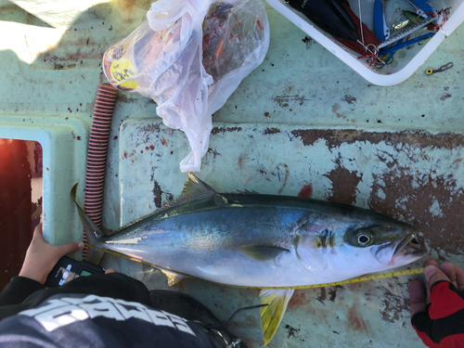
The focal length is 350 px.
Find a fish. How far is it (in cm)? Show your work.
Position in the image: (261, 242)
Opposite edges: (85, 231), (419, 251)
Size in the image = √((419 − 85)² + (251 − 231)²) = 335 px
True size ≈ 76.0 cm
Depth = focal length × true size / size in the image = 350 × 76.0 / 335 = 79.4 cm
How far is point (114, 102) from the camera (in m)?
1.09
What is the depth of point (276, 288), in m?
0.84
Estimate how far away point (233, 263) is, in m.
0.81
